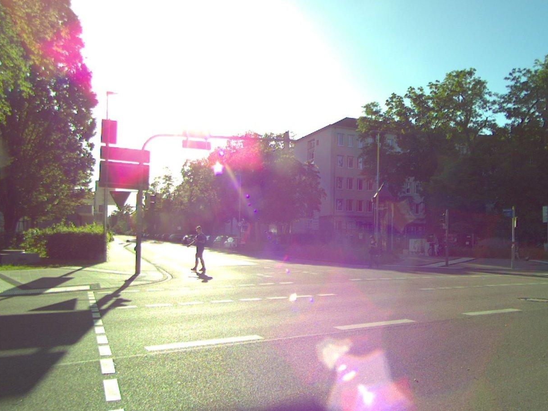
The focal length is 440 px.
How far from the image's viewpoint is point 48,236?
854 inches

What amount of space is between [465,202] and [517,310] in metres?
35.0

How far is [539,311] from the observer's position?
316 inches

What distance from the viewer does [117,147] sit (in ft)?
56.7

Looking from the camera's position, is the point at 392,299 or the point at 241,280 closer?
the point at 392,299

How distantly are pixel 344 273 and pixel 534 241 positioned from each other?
33.6m

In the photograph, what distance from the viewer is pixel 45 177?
26.7 m

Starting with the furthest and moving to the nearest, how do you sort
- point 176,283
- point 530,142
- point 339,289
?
1. point 530,142
2. point 176,283
3. point 339,289

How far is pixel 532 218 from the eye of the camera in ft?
127

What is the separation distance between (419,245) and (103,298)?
3375 centimetres

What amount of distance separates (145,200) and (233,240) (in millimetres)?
35080

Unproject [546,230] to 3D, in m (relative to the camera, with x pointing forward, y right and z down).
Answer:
(37.90, 23.01, 2.05)

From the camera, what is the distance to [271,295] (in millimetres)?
9848

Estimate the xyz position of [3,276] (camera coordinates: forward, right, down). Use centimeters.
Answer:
(1295, -808, 204)

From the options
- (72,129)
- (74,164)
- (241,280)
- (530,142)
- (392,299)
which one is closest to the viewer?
(392,299)

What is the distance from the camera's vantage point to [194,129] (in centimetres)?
1857

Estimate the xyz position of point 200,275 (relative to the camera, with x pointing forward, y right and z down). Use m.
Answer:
(14.92, -2.52, 2.28)

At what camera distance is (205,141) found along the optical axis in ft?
61.3

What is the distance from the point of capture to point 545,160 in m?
38.7

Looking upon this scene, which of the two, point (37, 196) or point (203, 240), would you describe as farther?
point (37, 196)

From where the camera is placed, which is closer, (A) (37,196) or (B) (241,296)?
(B) (241,296)

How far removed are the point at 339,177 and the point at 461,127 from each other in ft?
85.3

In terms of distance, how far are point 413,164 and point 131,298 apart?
184 ft
